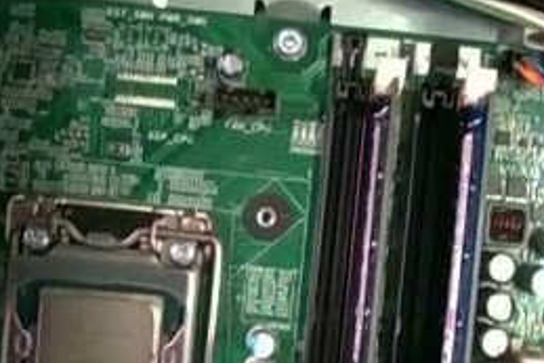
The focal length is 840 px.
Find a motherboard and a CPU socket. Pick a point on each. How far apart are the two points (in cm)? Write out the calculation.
Motherboard: at (40, 296), depth ≈ 20.1 cm
CPU socket: at (110, 284), depth ≈ 20.2 cm
Difference in the image plane ≈ 1.7 cm
Depth difference = 20.2 − 20.1 = 0.1 cm
Total distance = √(difference in the image plane² + depth difference²) = √(1.7² + 0.1²) = 1.7 cm
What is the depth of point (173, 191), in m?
0.208
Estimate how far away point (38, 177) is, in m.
0.206
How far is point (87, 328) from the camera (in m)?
0.201
